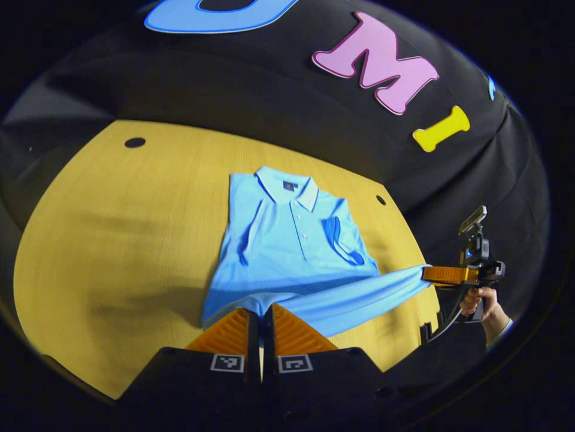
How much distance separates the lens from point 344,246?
39.6 cm

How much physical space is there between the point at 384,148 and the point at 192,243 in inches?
26.85

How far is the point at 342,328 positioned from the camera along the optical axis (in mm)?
171

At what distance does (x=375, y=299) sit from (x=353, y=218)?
13.52 inches

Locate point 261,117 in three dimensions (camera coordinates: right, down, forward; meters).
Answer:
(-0.062, -0.295, 0.450)

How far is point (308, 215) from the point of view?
1.381 feet

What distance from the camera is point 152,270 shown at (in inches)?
7.84

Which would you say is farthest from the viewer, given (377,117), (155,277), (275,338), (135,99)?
(377,117)

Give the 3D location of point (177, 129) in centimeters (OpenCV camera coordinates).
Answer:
(-29.3, -27.5, 41.9)

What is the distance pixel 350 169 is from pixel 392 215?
0.857ft

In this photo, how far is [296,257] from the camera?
32.7 centimetres

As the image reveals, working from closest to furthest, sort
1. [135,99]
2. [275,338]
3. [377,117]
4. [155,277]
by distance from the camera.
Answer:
[275,338]
[155,277]
[135,99]
[377,117]

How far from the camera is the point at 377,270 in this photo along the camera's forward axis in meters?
0.402

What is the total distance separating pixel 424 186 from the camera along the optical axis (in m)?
0.755

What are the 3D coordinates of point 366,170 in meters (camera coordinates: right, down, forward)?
(0.331, -0.211, 0.735)

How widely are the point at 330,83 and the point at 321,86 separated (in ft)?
0.079

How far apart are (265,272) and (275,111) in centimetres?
43.0

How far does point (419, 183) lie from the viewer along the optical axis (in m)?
0.759

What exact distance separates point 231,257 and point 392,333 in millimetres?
400

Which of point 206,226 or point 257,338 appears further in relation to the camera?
point 206,226

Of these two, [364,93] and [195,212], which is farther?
[364,93]

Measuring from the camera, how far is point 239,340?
0.083 metres

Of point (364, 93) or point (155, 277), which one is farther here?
point (364, 93)
